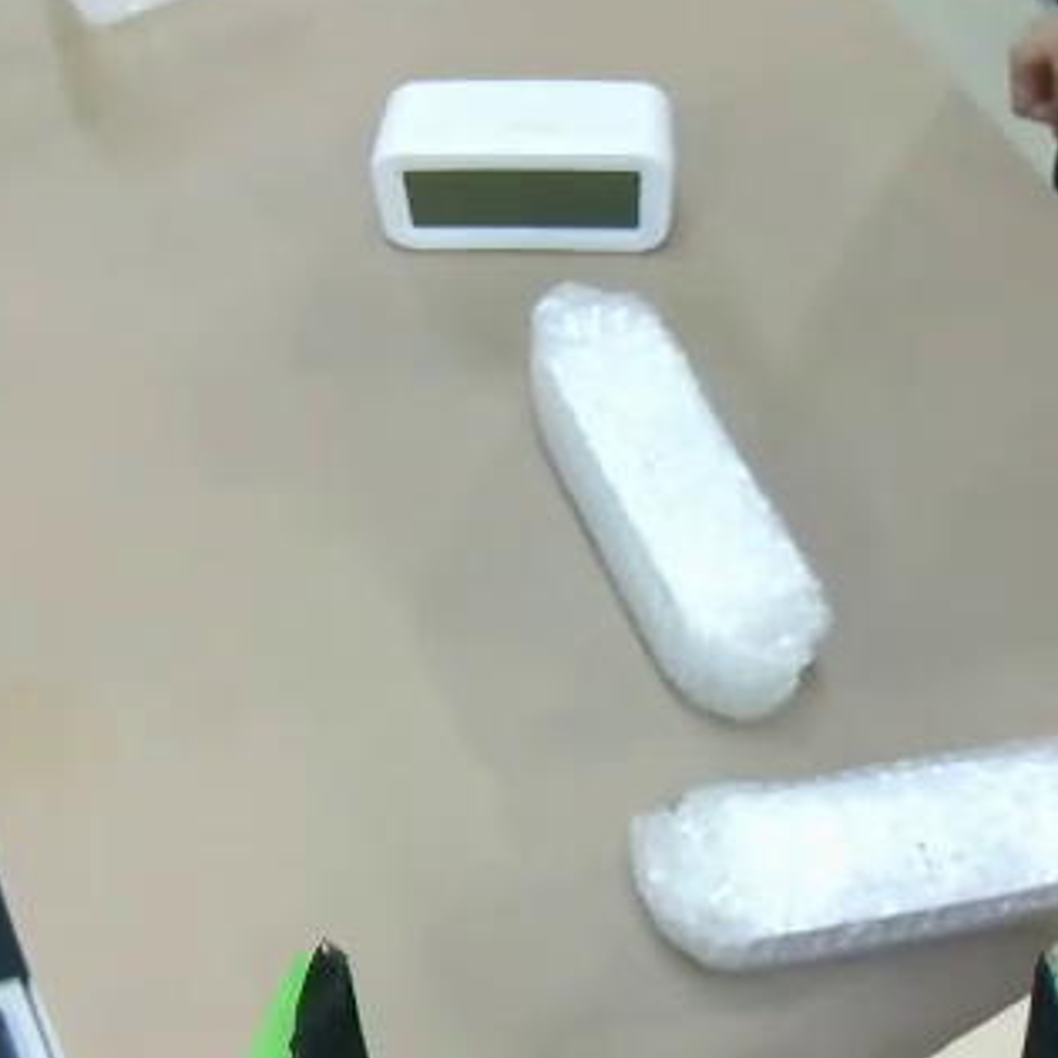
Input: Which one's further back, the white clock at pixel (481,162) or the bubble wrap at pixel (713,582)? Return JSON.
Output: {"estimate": "white clock"}
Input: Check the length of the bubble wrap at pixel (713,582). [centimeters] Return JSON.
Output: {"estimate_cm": 18.0}
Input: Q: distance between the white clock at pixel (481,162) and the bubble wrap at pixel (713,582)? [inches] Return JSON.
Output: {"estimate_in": 9.1}
